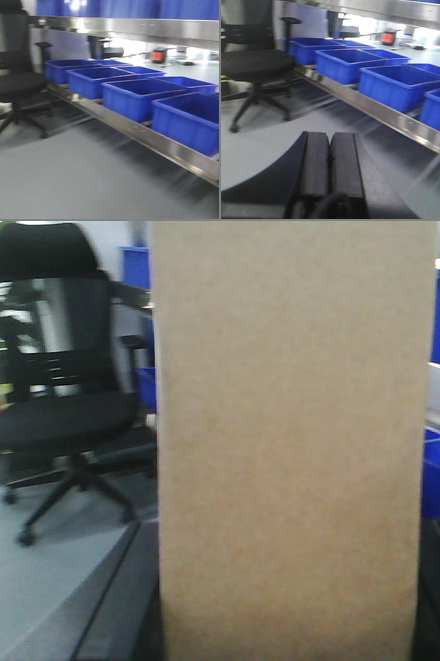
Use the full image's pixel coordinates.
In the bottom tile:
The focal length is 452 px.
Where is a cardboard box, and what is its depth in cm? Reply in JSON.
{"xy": [290, 432], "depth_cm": 7.6}
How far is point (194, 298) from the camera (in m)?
0.072
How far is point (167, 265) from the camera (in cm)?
7.3
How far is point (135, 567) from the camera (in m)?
0.084
